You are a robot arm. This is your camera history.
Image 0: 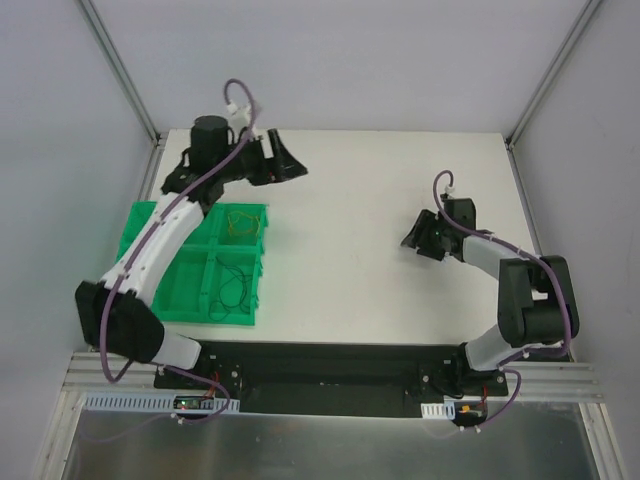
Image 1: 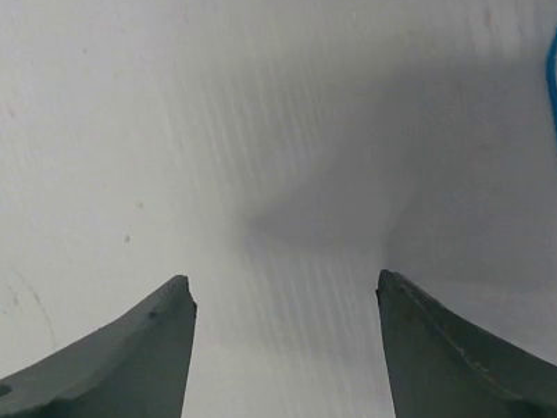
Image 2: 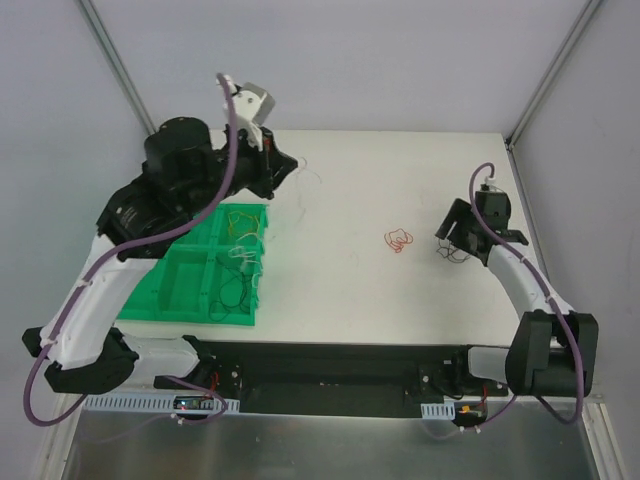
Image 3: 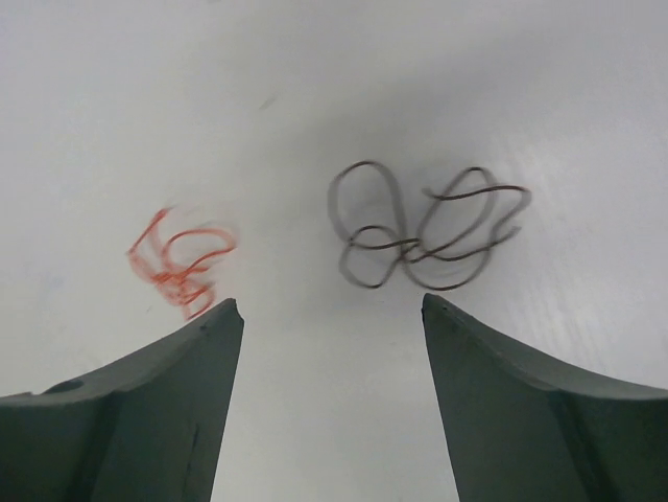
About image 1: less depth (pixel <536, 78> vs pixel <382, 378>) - pixel <536, 78>
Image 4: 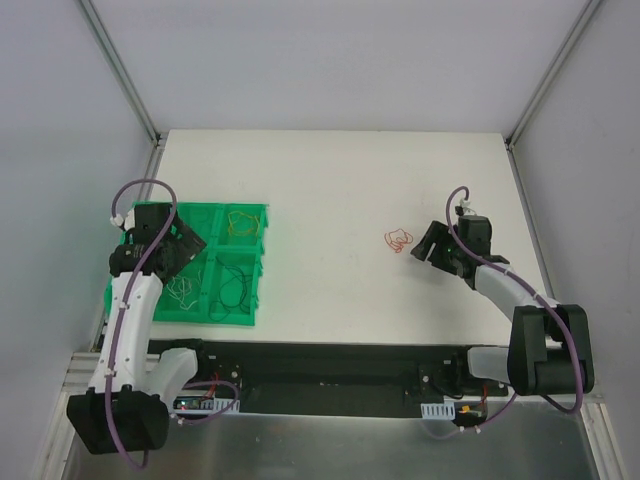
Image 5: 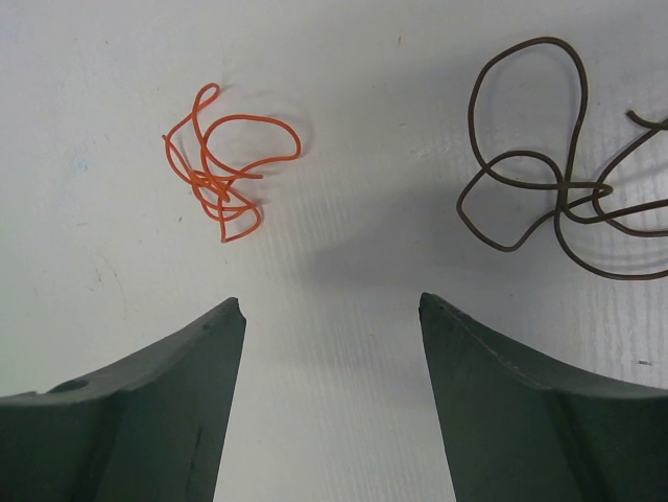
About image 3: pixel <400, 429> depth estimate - 24.5 cm
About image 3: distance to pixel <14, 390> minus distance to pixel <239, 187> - 8.9 cm
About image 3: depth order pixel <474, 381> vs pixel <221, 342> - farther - pixel <221, 342>
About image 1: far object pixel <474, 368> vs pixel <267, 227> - pixel <267, 227>
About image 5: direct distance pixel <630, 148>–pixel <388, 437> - 15.0 cm
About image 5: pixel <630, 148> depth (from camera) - 12.7 cm
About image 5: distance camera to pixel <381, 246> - 17.1 cm
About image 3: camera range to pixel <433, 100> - 20.4 cm
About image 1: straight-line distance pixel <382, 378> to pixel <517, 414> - 11.0 cm
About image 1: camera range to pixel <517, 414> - 6.0 cm
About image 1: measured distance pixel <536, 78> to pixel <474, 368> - 7.2 cm
